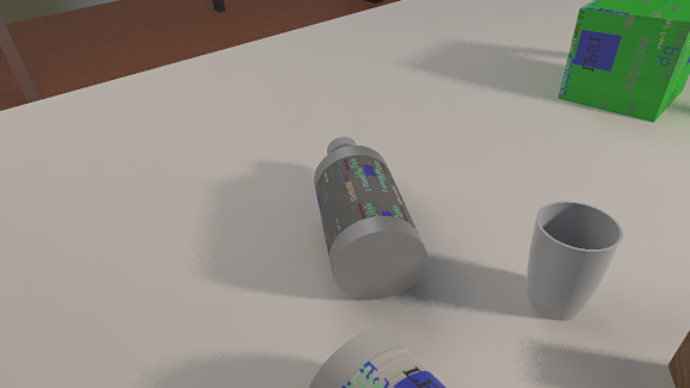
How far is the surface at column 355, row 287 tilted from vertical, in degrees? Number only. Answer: 0
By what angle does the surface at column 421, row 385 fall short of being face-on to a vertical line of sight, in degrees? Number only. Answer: 25
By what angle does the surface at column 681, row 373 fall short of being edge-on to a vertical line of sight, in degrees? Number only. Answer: 0
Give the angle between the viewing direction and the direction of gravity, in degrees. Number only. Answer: 53
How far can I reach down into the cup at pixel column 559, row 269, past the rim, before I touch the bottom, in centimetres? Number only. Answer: 6
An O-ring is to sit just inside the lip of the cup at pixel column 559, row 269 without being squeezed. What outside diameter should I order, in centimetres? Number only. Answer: 4
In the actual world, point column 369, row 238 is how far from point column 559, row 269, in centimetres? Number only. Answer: 12
